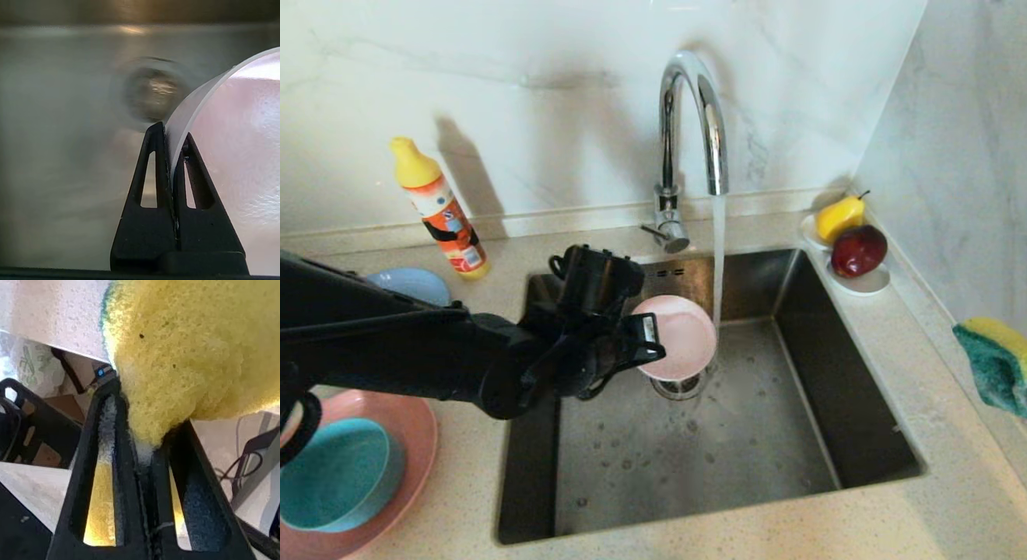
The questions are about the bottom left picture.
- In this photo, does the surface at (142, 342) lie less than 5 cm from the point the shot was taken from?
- No.
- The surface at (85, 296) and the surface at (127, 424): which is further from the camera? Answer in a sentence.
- The surface at (85, 296) sits farther back.
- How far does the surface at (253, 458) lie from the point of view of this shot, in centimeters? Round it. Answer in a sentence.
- Its depth is about 123 cm.
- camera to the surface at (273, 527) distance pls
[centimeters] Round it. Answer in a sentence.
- That's 121 cm.
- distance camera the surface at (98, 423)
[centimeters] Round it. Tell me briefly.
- Around 12 cm.
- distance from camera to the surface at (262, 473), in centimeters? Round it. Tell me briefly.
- Depth: 122 cm.
